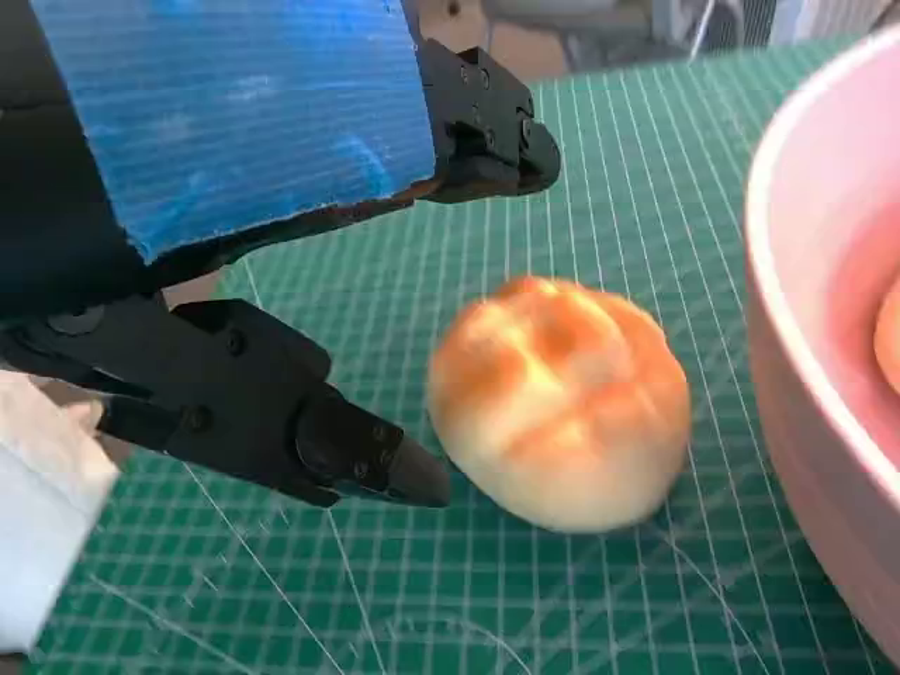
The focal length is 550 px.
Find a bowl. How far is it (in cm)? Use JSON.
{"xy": [823, 189], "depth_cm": 13.2}
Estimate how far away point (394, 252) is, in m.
0.265
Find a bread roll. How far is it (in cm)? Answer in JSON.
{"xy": [560, 400], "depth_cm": 14.7}
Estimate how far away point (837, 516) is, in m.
0.084
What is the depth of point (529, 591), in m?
0.156
